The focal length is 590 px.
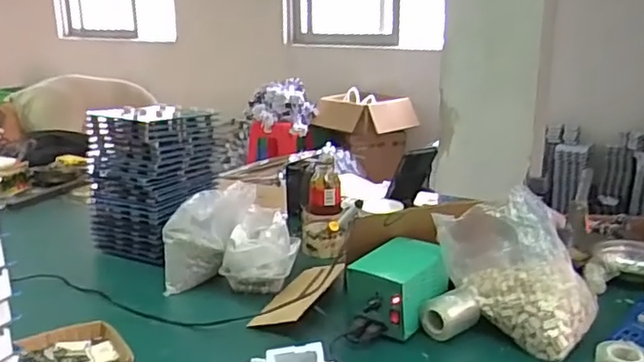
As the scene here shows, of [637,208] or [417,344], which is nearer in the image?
[417,344]

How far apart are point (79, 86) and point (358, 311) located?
162.4 cm

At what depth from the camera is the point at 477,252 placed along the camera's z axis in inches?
33.74

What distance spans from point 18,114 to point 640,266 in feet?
6.215

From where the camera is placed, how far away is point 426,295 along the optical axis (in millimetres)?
801

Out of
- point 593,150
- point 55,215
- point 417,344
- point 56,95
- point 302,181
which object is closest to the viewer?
point 417,344

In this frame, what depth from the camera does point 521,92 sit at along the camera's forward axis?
5.879 ft

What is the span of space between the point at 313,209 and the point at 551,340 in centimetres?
50.7

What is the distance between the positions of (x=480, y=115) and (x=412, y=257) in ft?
3.996

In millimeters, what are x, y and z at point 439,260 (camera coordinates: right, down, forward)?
(163, 110, 827)

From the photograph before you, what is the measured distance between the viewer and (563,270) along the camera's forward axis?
760 mm

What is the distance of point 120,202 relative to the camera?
1025mm

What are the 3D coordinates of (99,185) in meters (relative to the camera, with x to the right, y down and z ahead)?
(-0.391, 0.008, 1.046)

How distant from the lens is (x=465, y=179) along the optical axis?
2040mm

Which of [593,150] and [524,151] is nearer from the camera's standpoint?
[524,151]

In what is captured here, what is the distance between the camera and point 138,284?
101.7cm

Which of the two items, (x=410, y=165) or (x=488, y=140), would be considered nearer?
(x=410, y=165)

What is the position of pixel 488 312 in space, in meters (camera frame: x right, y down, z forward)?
(0.217, 0.171, 0.776)

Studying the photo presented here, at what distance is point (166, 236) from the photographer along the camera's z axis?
0.945m

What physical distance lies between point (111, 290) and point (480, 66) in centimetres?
133.3

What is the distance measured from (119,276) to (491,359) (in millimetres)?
640

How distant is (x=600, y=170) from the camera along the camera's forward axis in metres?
2.455

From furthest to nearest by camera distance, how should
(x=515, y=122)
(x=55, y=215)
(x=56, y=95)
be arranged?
1. (x=56, y=95)
2. (x=515, y=122)
3. (x=55, y=215)
